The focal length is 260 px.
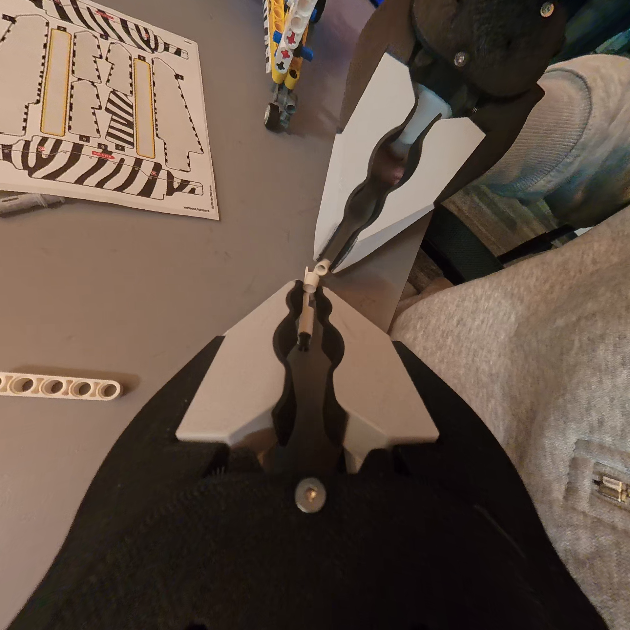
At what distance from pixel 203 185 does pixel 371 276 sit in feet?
0.400

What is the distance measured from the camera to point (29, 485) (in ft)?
0.293

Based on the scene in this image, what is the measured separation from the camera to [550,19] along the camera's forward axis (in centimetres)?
12.1

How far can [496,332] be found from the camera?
0.159m

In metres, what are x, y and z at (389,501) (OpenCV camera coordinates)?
(0.014, 0.035, 0.049)

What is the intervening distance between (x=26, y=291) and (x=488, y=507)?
0.164 m

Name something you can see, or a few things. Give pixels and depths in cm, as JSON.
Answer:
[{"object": "grey bench", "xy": [170, 272], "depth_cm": 13.1}, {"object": "white connector", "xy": [312, 278], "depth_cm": 13.9}, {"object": "white beam", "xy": [61, 388], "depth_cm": 10.0}, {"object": "thin axle", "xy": [305, 324], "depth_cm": 13.7}, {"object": "sticker sheet", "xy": [102, 102], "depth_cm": 14.0}, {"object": "yellow model", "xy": [289, 44], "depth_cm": 13.3}]

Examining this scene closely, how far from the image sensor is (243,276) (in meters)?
0.147

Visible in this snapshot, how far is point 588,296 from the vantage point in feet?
0.455

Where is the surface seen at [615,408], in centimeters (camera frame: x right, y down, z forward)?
(11.7, 3.7, 10.3)

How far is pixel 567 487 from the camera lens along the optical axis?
4.02 inches

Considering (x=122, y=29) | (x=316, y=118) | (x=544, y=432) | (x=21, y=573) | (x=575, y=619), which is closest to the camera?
(x=575, y=619)

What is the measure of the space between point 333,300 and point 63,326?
0.363 ft

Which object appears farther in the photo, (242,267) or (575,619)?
(242,267)

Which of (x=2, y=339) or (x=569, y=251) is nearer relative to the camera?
(x=2, y=339)

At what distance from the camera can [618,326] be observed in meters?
0.116

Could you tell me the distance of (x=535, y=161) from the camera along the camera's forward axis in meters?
0.218

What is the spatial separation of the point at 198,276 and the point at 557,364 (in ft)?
0.596
